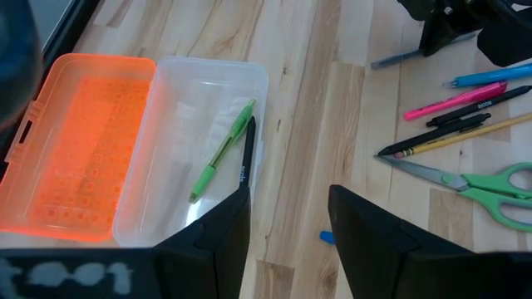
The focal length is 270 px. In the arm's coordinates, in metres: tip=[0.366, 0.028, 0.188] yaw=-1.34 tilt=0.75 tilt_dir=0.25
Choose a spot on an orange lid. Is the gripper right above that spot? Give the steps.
Orange lid: pixel (79, 142)
Spot straight below the gripper: (280, 240)
Error right in the image ≈ -0.244 m
Error up in the image ≈ 0.112 m
Image right, in the arm's axes = (cos(yaw), sin(yaw)) = (cos(-1.34), sin(-1.34)) = (0.229, -0.973)
Image up, in the arm's axes = (-sin(yaw), cos(yaw)) = (0.973, 0.229)
Move = error right * image right + error up * image up = -0.244 * (0.229, -0.973) + 0.112 * (0.973, 0.229) = (0.053, 0.263) m
Target = tip + move = (0.366, 0.028) + (0.053, 0.263) = (0.419, 0.291) m
Distance to move = sqrt(0.053^2 + 0.263^2) = 0.268 m
Lined up (within 0.02 m)? 0.268 >= 0.02, so no
